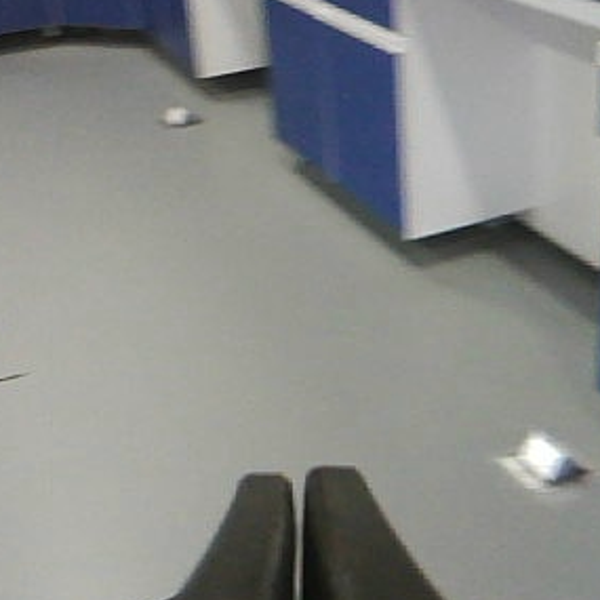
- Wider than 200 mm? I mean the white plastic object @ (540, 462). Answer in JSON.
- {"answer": false}
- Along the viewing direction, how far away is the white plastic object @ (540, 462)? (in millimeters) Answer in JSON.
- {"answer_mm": 1630}
